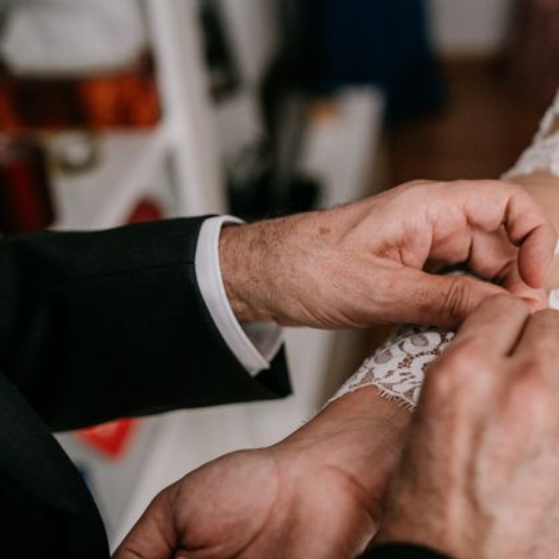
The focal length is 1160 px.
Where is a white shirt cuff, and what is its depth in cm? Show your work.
Position in the image: (219, 307)
Edge pixels: (202, 224), (260, 370)
Size in the image = sqrt((260 - 202)^2 + (370 - 224)^2) = 157 px
Real size ≈ 7.3 cm
Distance = focal length * real size / size in the image = 1160 * 7.3 / 157 = 53.9 cm
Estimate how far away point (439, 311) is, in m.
0.491
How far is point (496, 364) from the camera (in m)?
0.405
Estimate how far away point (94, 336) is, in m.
0.544
